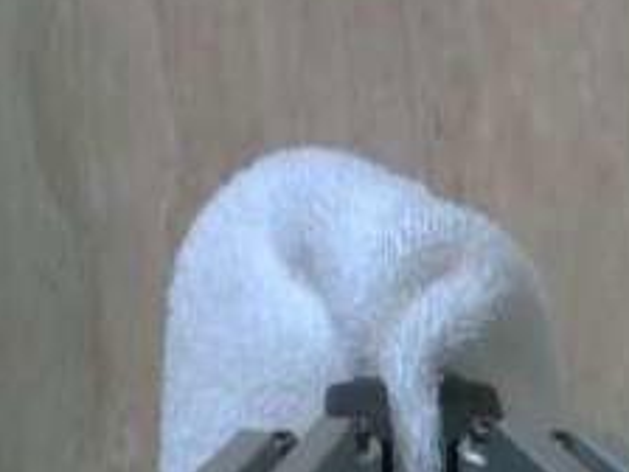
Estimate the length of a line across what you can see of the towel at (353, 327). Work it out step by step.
Physical span ~ 9.6 cm
Opposite edges: (167, 319), (548, 336)
Span in pixels = sqrt((548 - 167)**2 + (336 - 319)**2) = 381 px
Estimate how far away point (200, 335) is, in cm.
22.7
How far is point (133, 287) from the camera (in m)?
0.391
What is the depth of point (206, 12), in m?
0.380
